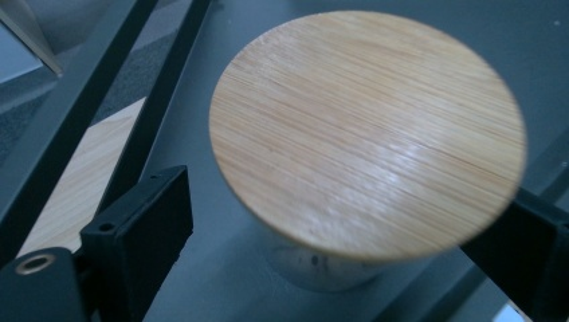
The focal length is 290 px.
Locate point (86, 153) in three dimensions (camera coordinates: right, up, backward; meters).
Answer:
(-0.211, 0.008, -0.309)

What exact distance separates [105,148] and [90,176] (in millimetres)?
34

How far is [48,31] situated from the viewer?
61.55 inches

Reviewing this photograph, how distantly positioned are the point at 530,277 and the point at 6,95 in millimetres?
1885

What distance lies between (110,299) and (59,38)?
6.525 feet

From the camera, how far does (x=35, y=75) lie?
133.5cm

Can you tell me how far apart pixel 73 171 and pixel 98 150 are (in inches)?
1.23

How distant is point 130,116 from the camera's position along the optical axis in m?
0.335

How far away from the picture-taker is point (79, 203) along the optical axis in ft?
0.926

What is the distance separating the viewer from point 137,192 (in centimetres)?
7.7

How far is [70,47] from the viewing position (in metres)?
1.493

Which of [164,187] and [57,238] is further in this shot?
[57,238]

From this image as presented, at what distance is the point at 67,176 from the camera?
29.9 centimetres

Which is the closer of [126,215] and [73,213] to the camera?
[126,215]

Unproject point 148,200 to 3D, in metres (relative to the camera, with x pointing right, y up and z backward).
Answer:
(-0.034, -0.010, -0.072)

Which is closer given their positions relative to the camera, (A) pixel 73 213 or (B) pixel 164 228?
(B) pixel 164 228

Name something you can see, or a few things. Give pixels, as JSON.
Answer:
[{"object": "bamboo-lidded jar", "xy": [365, 132]}]

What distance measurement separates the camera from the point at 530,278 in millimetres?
70
